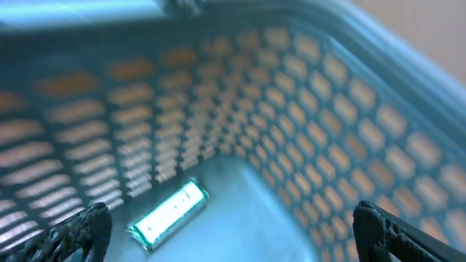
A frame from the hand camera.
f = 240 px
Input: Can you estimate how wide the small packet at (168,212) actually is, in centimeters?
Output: 3.7cm
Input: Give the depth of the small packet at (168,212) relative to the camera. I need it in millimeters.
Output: 281mm
